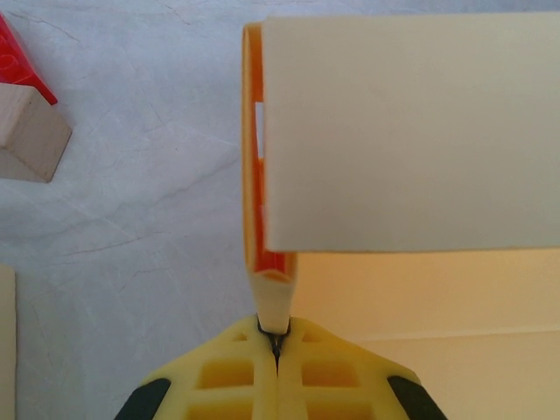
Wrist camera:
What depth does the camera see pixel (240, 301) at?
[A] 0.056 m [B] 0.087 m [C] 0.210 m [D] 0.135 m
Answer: D
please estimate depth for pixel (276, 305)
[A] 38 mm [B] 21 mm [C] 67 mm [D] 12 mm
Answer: C
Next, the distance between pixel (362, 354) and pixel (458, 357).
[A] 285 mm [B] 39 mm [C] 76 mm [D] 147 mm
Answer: C
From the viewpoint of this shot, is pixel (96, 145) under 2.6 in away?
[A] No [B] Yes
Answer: A
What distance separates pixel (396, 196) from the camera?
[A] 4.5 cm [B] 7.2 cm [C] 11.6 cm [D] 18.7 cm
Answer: A
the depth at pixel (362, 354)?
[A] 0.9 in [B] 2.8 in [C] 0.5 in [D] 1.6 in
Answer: B
